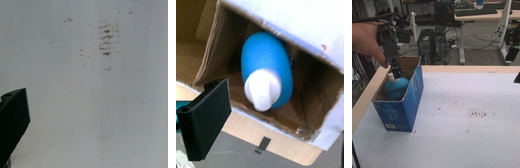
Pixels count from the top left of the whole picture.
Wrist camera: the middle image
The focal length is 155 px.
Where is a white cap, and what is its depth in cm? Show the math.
Location: (263, 90)
Endpoints: (250, 102), (274, 74)
Size in pixels = √((274 − 250)² + (102 − 74)²) = 37 px
Actual size ≈ 3.2 cm
Depth = focal length × actual size / size in pixels = 155 × 3.2 / 37 = 13.4 cm
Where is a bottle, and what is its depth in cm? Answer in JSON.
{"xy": [267, 65], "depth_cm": 14.8}
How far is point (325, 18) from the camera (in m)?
0.291
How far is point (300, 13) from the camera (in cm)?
29.1
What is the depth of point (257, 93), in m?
0.131
